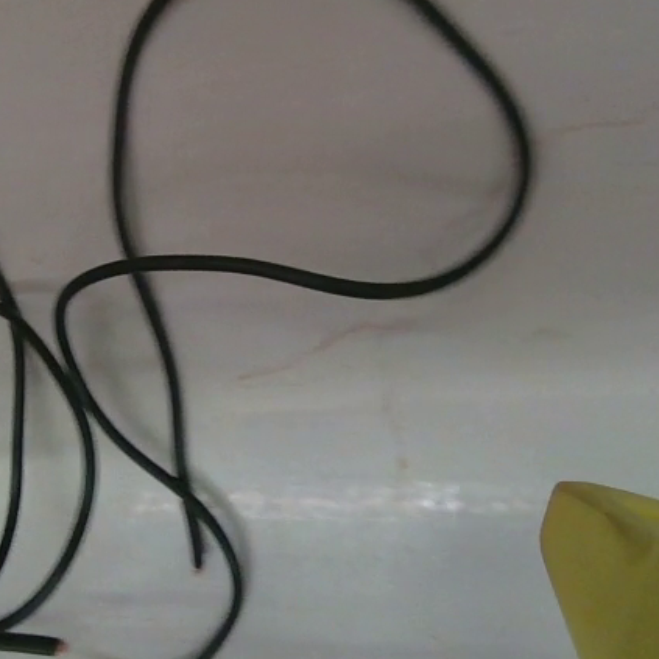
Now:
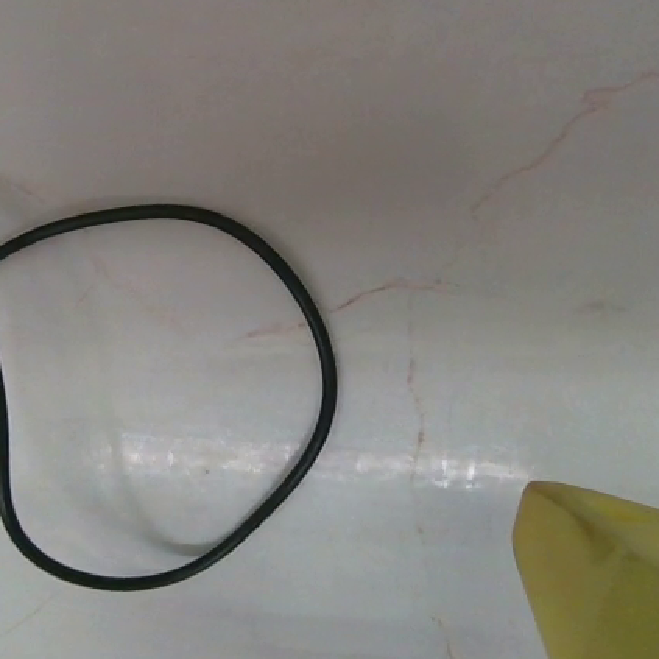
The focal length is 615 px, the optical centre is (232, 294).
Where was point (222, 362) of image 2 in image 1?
[218, 405]
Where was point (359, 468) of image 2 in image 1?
[349, 494]
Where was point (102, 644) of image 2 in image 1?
out of view
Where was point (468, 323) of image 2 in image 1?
[431, 356]
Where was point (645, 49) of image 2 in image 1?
[553, 109]
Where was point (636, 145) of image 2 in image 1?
[558, 190]
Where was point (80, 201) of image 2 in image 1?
[86, 272]
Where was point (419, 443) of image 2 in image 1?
[400, 467]
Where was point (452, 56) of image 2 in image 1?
[391, 127]
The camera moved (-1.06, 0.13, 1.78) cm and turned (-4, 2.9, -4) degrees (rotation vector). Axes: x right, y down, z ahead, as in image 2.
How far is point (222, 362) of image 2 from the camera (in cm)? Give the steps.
Same point in image 1: (218, 405)
Lens distortion: small
With the camera's turn undone = (218, 405) rotated by (4, -2.9, 4) degrees = (181, 359)
Disparity in x = 181 - 222 = -41 px
Pixels from centre = 181 - 232 = -51 px
Depth = (focal length * move right - pixels from centre * move ahead) / disparity = (615 * (-1.06) - (-51) * 1.78) / (-41) = (-651.9 - (-90.78)) / (-41) = -561.12 / (-41) = 13.7 cm
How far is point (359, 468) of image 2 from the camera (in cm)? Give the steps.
Same point in image 1: (349, 494)
Lens distortion: small
With the camera's turn undone = (349, 494) rotated by (4, -2.9, 4) degrees = (303, 453)
Disparity in x = 303 - 359 = -56 px
Pixels from centre = 303 - 232 = 71 px
Depth = (focal length * move right - pixels from centre * move ahead) / disparity = (615 * (-1.06) - 71 * 1.78) / (-56) = (-651.9 - 126.38) / (-56) = -778.28 / (-56) = 13.9 cm
